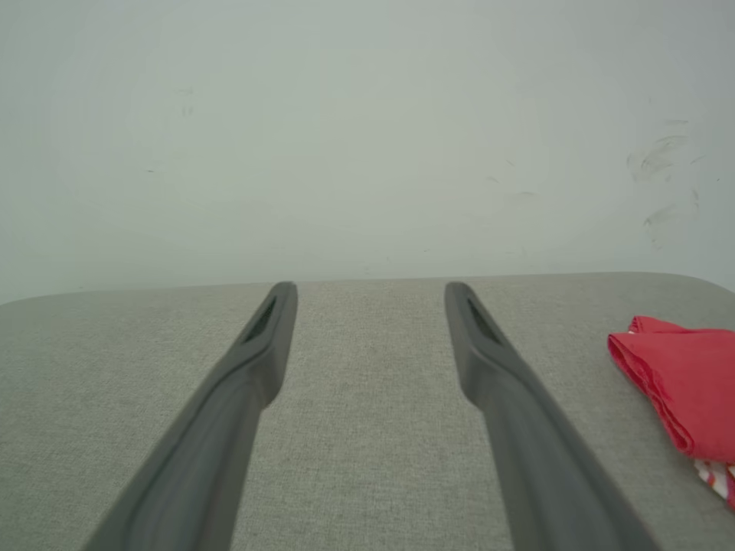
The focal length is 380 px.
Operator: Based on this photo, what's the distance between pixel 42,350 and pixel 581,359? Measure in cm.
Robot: 55.6 centimetres.
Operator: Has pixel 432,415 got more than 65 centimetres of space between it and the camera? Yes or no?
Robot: No.
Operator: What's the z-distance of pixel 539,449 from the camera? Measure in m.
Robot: 0.065 metres.
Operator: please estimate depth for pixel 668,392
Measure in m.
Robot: 0.239 metres.
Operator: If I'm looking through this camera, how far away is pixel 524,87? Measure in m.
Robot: 0.540 metres.
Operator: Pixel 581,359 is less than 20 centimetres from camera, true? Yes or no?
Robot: No.
